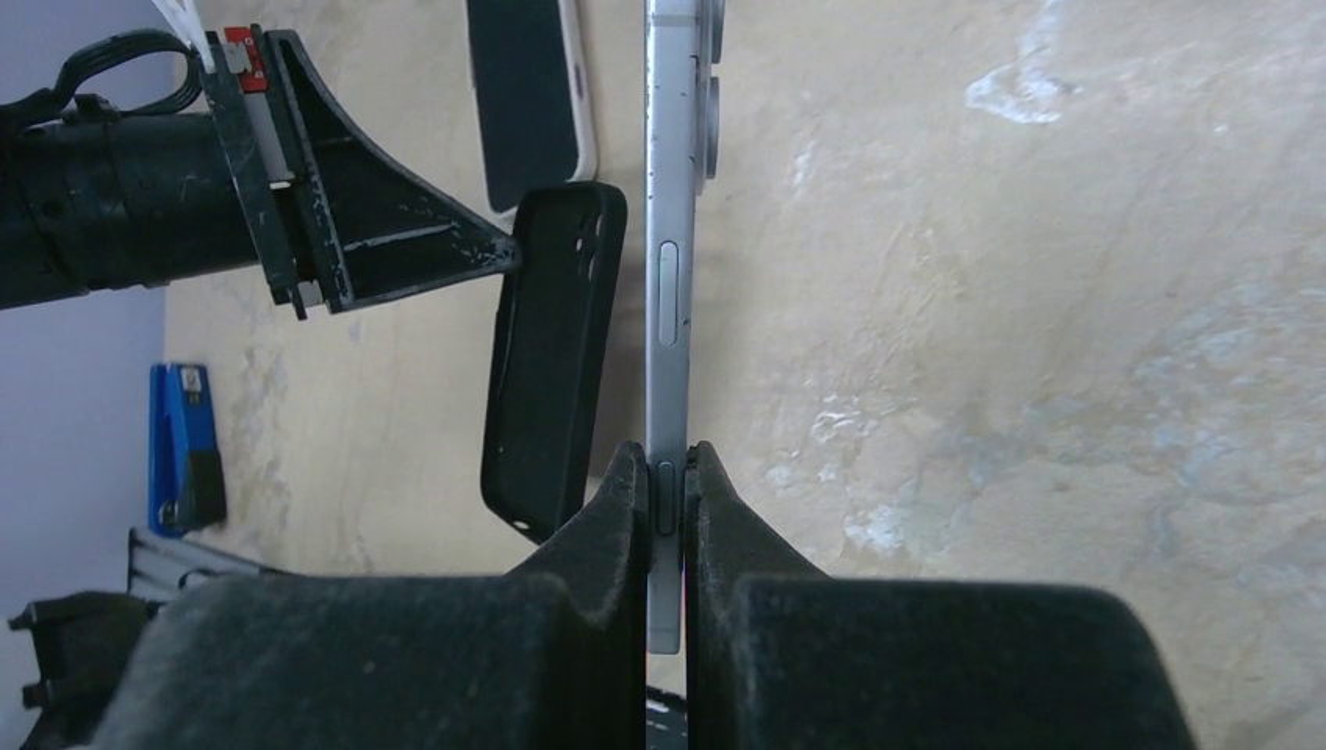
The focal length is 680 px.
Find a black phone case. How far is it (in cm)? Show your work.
Position in the image: (554, 311)
Opposite edges: (521, 532), (575, 183)
Apparent size = √((575 - 521)² + (532 - 183)²) = 353 px
Real size ≈ 15.4 cm
Distance = focal length × real size / apparent size = 680 × 15.4 / 353 = 29.7 cm
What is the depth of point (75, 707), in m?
0.38
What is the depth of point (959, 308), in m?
0.24
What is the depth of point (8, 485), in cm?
59.7
